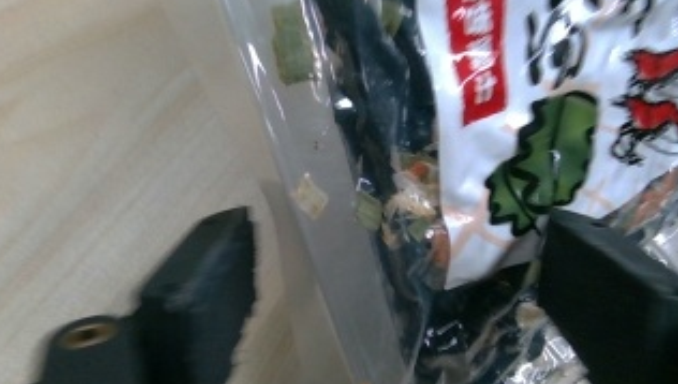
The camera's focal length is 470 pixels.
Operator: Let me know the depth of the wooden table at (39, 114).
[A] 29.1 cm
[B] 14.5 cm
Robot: B
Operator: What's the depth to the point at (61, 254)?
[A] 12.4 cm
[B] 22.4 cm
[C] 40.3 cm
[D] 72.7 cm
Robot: A
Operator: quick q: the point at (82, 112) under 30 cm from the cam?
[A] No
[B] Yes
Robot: B
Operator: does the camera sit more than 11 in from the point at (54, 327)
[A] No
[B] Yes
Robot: A
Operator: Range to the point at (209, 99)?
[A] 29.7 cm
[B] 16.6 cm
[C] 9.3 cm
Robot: B
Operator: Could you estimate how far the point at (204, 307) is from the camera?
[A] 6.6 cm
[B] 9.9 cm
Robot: A
